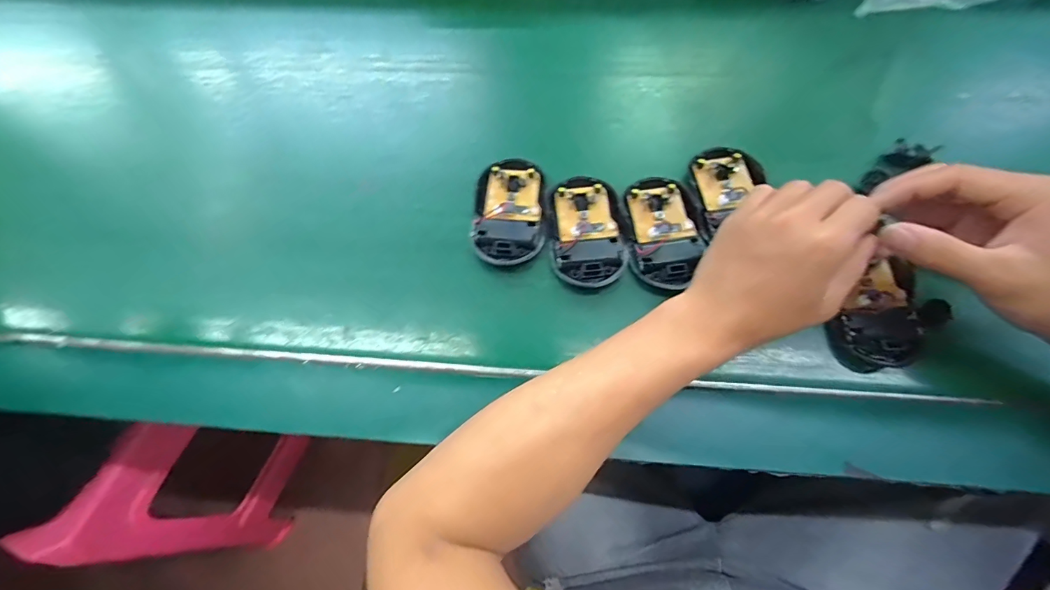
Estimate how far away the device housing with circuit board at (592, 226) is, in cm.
35.2
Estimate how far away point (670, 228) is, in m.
0.340
